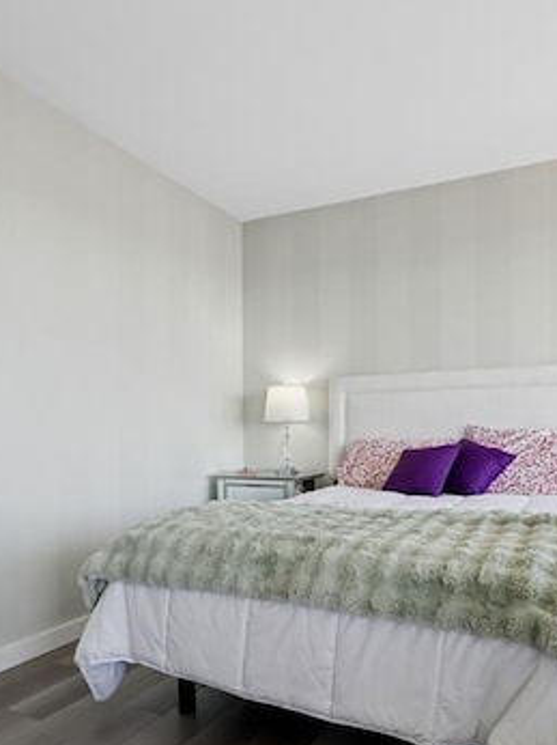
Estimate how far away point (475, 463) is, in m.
2.979
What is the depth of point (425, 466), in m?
3.010
